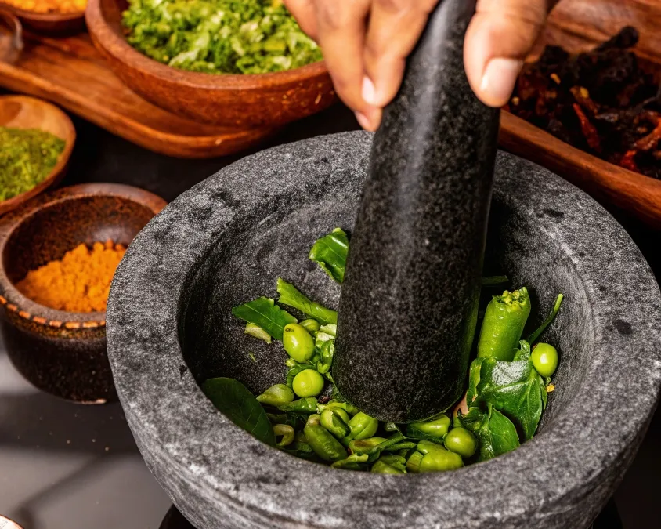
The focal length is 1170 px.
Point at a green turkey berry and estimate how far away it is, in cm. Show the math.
Position in the image: (297, 342)
Opposite edges: (287, 324), (307, 360)
Apparent size = sqrt((307 - 287)^2 + (360 - 324)^2) = 41 px
Physical size ≈ 1.4 cm
Depth = focal length * physical size / apparent size = 1170 * 1.4 / 41 = 40.0 cm
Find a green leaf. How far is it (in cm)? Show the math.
Position in the image: (513, 392)
Opposite edges: (489, 362), (538, 424)
Apparent size = sqrt((538 - 489)^2 + (424 - 362)^2) = 79 px
Physical size ≈ 2.6 cm
Depth = focal length * physical size / apparent size = 1170 * 2.6 / 79 = 38.5 cm
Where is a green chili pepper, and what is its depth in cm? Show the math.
Position in the image: (503, 324)
Opposite edges: (490, 356), (522, 287)
Apparent size = sqrt((522 - 490)^2 + (356 - 287)^2) = 76 px
Physical size ≈ 2.6 cm
Depth = focal length * physical size / apparent size = 1170 * 2.6 / 76 = 40.0 cm
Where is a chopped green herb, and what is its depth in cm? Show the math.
Position in the image: (265, 316)
Opposite edges: (235, 306), (295, 322)
Apparent size = sqrt((295 - 235)^2 + (322 - 306)^2) = 62 px
Physical size ≈ 2.2 cm
Depth = focal length * physical size / apparent size = 1170 * 2.2 / 62 = 41.5 cm
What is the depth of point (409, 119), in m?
0.337
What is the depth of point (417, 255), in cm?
35.7
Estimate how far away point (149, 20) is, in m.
0.600
